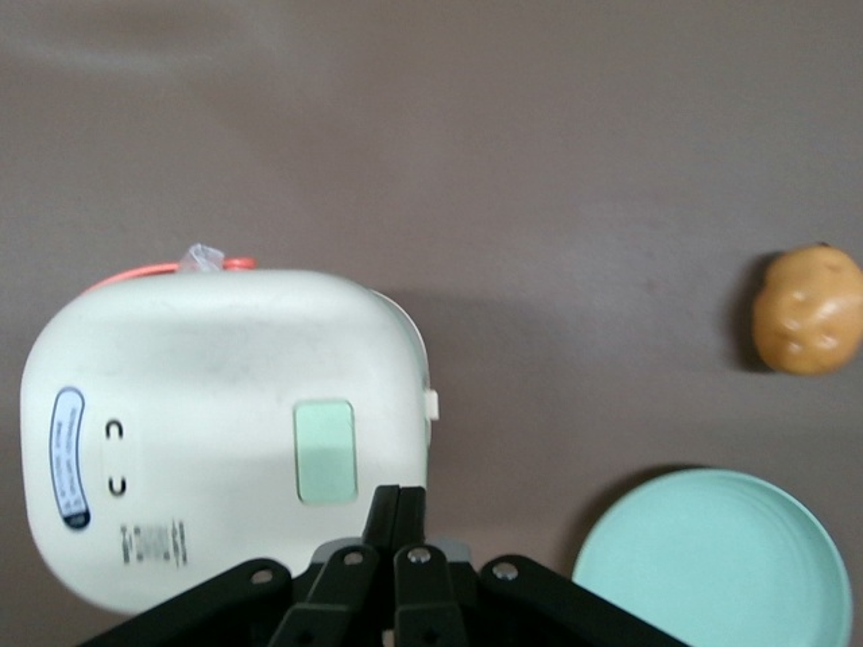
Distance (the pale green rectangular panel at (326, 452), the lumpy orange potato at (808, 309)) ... 32.1 centimeters.
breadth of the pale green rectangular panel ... 2.6 centimeters.
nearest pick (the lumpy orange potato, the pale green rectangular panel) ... The pale green rectangular panel.
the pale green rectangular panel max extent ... 4.4 centimeters.
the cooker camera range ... 22.1 centimeters.
